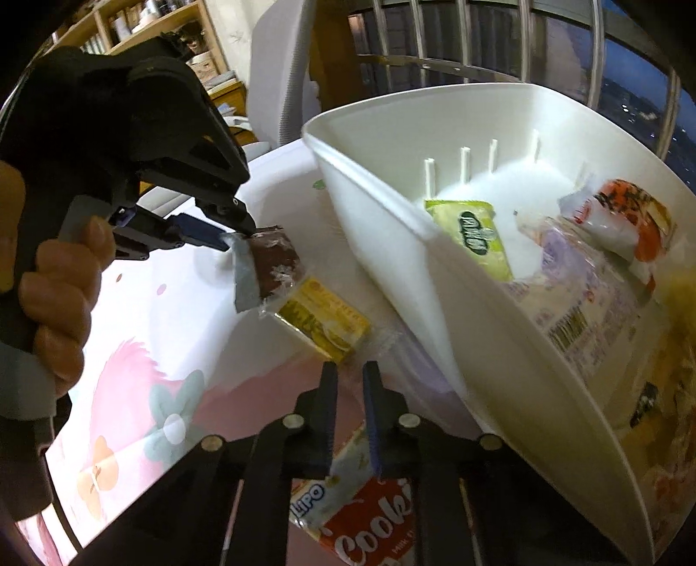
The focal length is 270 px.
Please tell me the depth of the spot at [274, 257] as seen from the camera.
Answer:
~165 millimetres.
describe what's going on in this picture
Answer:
a hand-held gripper is by a brown and silver packet on a printed tabletop, with more packets nearby and a white bin of wrappers alongside.
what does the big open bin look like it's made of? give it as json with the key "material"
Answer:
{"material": "plastic"}
Give the depth of the green wrapper at [479, 235] relative to the camera.
Answer:
~143 millimetres.
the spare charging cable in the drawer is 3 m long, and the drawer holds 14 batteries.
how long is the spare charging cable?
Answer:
the spare charging cable is 3 m long.
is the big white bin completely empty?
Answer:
no, there are wrappers in it
